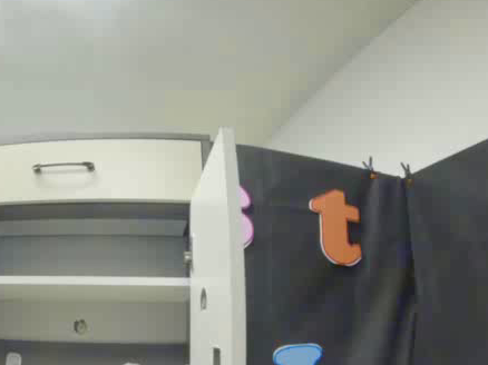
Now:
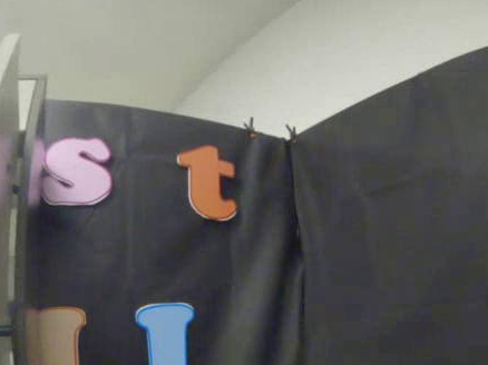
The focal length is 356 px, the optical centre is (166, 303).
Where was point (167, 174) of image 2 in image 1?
[301, 219]
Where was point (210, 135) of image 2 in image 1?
[334, 177]
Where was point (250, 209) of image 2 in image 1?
[372, 253]
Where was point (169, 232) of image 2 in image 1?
[303, 276]
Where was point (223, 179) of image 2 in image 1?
[349, 224]
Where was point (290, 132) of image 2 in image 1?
[405, 171]
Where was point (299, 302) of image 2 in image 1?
[409, 341]
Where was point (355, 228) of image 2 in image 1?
[464, 276]
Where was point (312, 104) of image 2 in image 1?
[419, 139]
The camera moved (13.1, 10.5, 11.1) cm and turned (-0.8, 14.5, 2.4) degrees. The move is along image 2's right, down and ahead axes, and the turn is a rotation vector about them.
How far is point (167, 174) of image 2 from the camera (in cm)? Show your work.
Same point in image 1: (301, 219)
Lens distortion: too large to triangulate
Estimated depth ≈ 94.9 cm
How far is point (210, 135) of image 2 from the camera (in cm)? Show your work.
Same point in image 1: (334, 177)
Lens distortion: too large to triangulate
Estimated depth ≈ 104.2 cm
